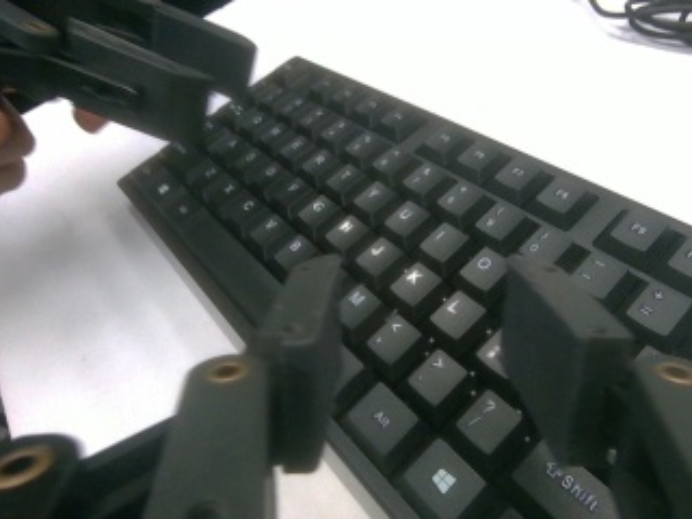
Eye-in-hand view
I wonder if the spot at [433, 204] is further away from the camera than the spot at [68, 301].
nope

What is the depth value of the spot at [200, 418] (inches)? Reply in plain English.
Roughly 2.4 inches from the viewpoint.

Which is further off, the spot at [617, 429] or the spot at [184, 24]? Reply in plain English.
The spot at [184, 24], it's more distant.

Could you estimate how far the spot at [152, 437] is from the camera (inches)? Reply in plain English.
2.6 inches, roughly.

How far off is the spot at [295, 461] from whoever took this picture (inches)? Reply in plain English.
Close to 3.0 inches.

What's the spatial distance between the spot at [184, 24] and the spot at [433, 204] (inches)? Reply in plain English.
Close to 4.8 inches.

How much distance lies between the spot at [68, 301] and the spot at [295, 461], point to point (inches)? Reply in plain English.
About 7.9 inches.

